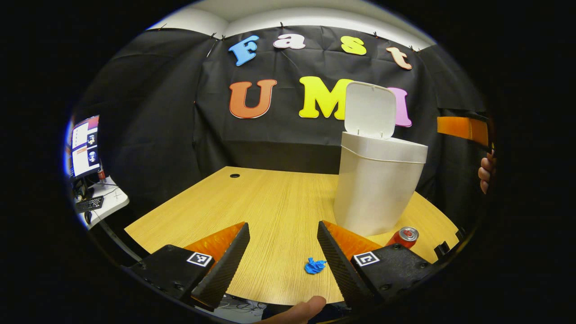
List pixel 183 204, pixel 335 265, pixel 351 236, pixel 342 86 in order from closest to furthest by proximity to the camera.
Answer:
pixel 335 265 < pixel 351 236 < pixel 183 204 < pixel 342 86

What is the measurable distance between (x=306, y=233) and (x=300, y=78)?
85.8cm

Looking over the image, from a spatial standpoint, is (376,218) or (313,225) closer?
(376,218)

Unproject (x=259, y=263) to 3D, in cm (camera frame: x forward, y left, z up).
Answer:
(22.2, 5.3, -21.9)

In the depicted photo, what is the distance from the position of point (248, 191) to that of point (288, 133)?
1.400ft

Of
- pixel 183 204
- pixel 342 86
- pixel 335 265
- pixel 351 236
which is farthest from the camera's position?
pixel 342 86

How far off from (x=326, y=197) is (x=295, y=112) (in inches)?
21.06

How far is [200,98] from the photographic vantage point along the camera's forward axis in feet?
2.37

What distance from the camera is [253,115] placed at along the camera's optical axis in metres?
0.78

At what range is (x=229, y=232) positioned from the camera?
112 mm

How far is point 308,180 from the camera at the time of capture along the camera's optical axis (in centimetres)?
65.8

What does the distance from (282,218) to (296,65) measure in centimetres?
92.1

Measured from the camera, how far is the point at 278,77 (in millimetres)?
714

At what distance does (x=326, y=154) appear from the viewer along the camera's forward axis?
0.76m

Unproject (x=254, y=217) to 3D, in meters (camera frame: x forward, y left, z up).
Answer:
(0.373, 0.089, -0.163)

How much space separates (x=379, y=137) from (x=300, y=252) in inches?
16.52

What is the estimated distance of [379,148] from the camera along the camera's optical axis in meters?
0.21

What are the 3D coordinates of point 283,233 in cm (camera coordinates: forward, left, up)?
(31.9, 0.5, -18.7)

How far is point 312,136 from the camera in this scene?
0.76 metres

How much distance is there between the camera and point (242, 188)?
0.54 meters

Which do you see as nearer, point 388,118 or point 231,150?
point 388,118

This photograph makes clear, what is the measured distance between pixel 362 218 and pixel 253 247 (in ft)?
0.82
